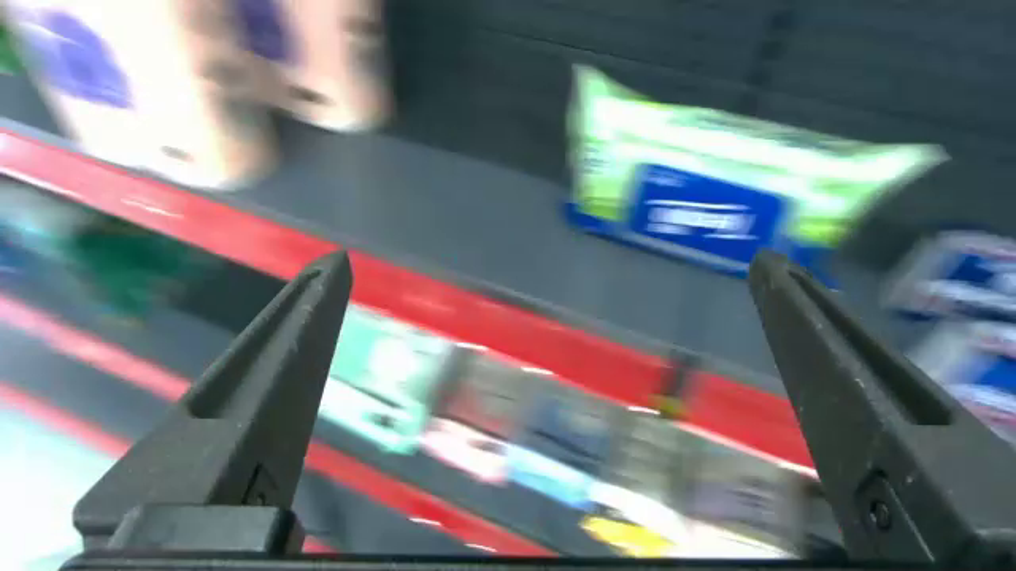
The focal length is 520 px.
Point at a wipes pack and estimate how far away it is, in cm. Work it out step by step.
Position in the image: (710, 184)
Endpoints: (725, 269), (758, 121)
Apparent size = √((758 - 725)² + (269 - 121)²) = 152 px
Actual size ≈ 9.7 cm
Depth = focal length × actual size / apparent size = 520 × 9.7 / 152 = 33.2 cm
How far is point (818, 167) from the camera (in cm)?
29.3
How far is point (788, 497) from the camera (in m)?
0.593
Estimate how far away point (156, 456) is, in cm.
7.2
